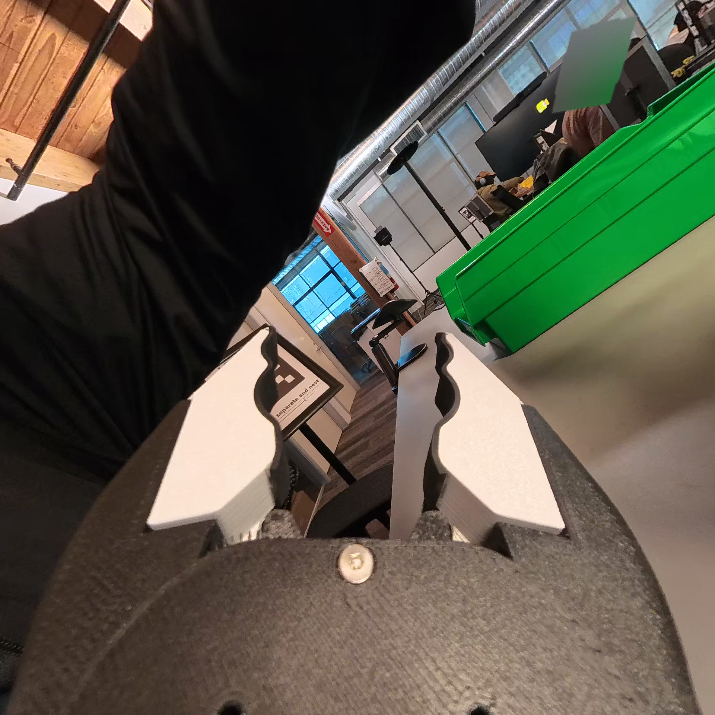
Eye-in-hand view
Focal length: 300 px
Which would the camera see as farther away: the framed sign located at (305, 390) or the table located at (596, 358)? Answer: framed sign
Which would the camera see as farther away: point (237, 279) or point (395, 105)? Answer: point (237, 279)
Which would the camera see as farther away: point (221, 146) or point (553, 266)? Answer: point (553, 266)
Which would the camera see as farther away: point (186, 452) or point (511, 3)? Answer: point (511, 3)
